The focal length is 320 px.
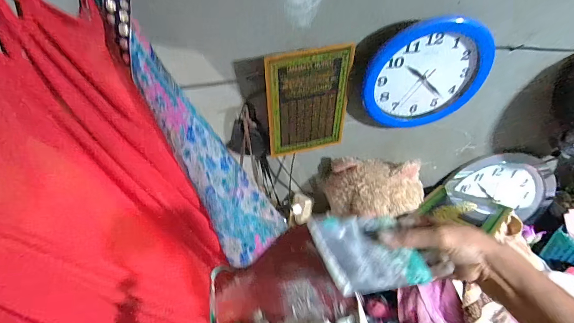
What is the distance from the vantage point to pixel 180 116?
1.928ft

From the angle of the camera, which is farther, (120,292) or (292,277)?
(120,292)

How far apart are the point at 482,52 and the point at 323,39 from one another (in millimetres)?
342

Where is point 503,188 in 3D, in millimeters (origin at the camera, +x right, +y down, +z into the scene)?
(715, 89, 1054)

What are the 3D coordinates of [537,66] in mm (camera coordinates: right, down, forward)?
(629, -238, 800)

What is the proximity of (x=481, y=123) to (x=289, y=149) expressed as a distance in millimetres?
549

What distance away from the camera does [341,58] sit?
68.9cm

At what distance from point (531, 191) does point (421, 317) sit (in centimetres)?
60.6

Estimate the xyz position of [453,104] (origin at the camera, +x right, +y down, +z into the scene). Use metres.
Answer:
(0.429, -0.145, 0.821)

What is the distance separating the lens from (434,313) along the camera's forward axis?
31.45 inches

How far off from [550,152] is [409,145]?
0.440m

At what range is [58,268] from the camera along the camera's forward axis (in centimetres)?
31.8

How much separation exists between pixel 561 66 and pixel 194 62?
89.5cm

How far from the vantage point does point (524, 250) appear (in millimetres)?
885

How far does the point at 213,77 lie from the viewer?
75.2 centimetres

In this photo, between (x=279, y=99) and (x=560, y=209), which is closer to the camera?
(x=279, y=99)

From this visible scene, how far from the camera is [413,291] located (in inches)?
32.31

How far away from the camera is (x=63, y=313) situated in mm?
306

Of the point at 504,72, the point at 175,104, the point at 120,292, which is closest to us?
the point at 120,292

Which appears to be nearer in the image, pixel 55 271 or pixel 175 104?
pixel 55 271

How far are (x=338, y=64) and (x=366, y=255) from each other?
0.506m

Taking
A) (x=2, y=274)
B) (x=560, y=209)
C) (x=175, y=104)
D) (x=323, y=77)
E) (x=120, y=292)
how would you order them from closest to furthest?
(x=2, y=274), (x=120, y=292), (x=175, y=104), (x=323, y=77), (x=560, y=209)

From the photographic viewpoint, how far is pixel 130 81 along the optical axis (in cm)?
56.0
